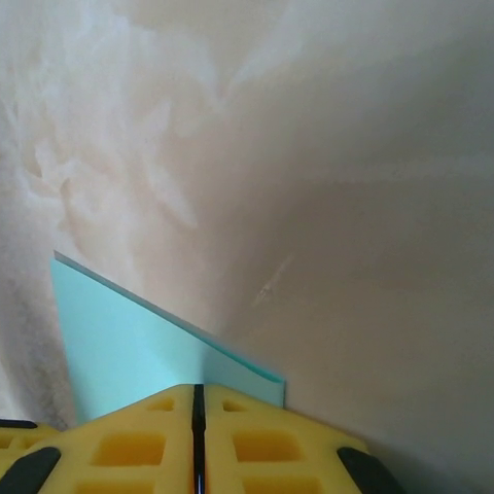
The approach-axis offset between the TCP and the sheet near (127, 350) is 1.0 in.
The lateral move that lines the hand up with the sheet near (127, 350) is 0.8 in left.
